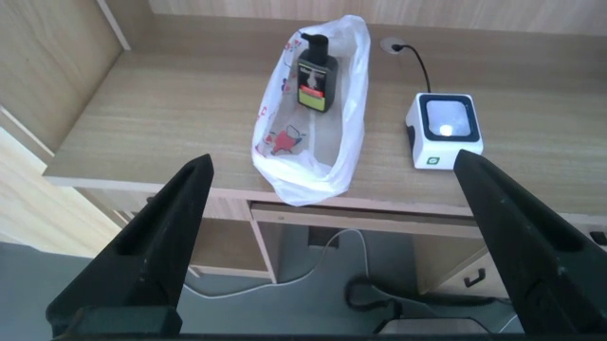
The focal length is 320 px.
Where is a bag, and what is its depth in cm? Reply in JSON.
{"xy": [306, 140], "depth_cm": 53.4}
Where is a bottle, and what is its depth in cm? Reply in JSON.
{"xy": [317, 64], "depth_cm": 49.8}
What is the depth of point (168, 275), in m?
0.092
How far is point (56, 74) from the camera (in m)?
0.542
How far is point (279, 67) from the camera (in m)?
0.490
